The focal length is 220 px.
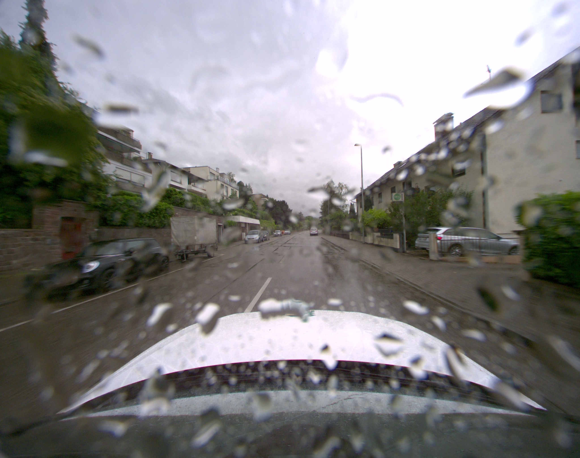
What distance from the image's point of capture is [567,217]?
4.29 metres

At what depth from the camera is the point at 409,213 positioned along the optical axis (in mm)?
12732

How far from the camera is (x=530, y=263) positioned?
4.99 metres

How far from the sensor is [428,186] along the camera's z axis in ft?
59.2

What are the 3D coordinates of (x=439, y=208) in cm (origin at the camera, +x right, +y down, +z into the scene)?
(845, -110, 1261)

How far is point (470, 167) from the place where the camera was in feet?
43.6

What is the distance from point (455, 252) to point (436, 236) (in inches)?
41.9

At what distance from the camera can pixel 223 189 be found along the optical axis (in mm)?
56693

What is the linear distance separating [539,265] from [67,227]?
1801 cm

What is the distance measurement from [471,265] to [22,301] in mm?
13259

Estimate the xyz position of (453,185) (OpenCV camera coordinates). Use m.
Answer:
(10.89, -2.88, 14.83)

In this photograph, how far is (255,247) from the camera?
84.0ft

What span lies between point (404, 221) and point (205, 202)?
33027 mm

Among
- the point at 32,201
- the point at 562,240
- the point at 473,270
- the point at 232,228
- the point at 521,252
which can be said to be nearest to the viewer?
the point at 562,240

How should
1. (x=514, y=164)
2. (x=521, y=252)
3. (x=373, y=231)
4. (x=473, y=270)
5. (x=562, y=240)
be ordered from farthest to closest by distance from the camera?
(x=373, y=231) → (x=514, y=164) → (x=473, y=270) → (x=521, y=252) → (x=562, y=240)

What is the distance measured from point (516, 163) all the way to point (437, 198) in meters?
4.48

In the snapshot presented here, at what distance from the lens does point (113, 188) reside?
12173 mm

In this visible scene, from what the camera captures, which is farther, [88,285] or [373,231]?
[373,231]

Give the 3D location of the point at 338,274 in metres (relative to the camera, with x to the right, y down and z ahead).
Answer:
(1.48, 1.51, 7.18)

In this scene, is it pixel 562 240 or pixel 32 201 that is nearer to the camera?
pixel 562 240

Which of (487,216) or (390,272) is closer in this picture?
(390,272)

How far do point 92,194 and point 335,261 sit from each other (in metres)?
12.3

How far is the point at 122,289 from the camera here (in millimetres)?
6023
